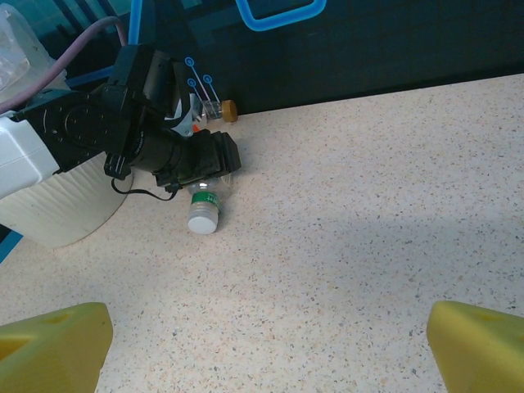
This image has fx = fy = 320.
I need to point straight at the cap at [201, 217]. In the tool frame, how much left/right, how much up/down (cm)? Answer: left: 8.3 centimeters; down: 13.5 centimeters
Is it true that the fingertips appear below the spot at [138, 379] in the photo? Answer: no
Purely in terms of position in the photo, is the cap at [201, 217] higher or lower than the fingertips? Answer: higher
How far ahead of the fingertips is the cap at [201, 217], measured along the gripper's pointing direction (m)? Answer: 0.300 meters
